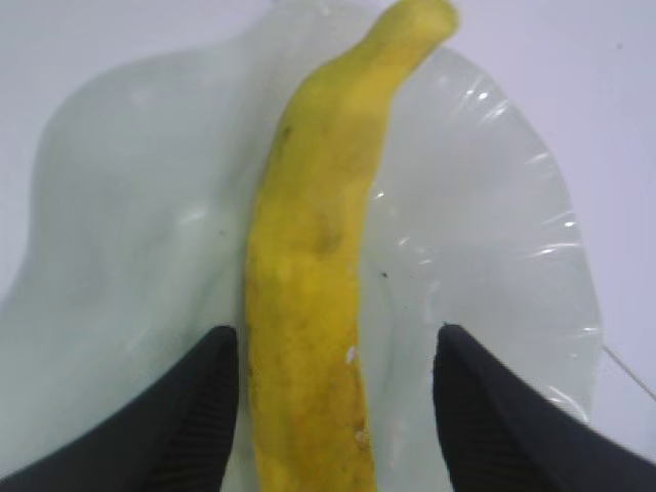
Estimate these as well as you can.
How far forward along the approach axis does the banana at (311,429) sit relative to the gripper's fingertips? approximately 2.2 cm
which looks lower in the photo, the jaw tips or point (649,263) the jaw tips
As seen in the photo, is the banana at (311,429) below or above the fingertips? below
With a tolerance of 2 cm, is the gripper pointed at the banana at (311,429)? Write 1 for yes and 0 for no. 0
